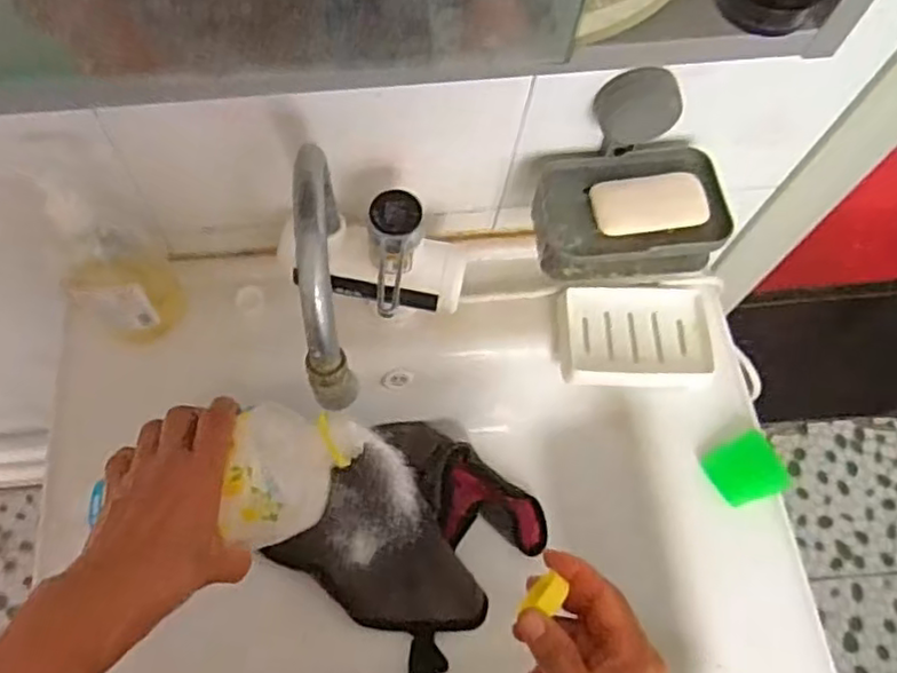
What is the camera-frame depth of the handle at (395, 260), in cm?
53.5
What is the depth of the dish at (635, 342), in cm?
64.6
